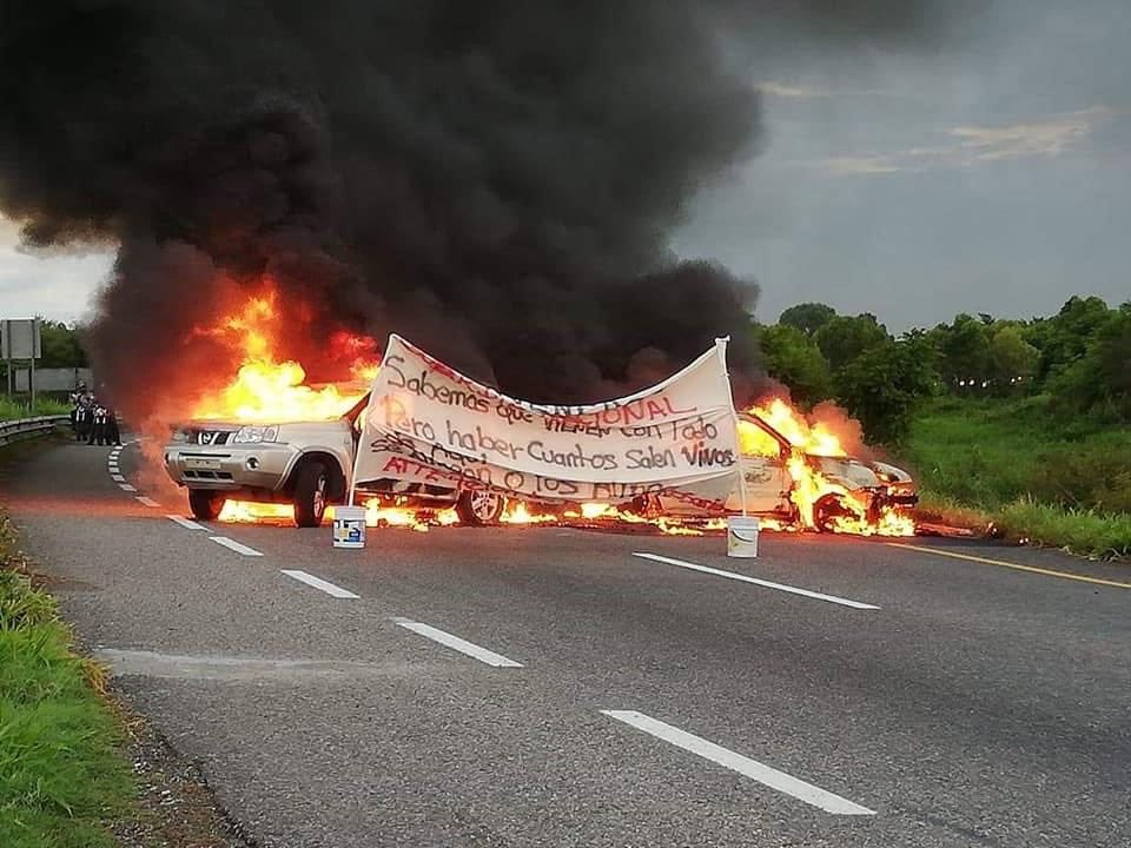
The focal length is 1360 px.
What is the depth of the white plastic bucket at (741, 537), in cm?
1230.5
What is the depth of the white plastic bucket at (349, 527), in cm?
1186.7
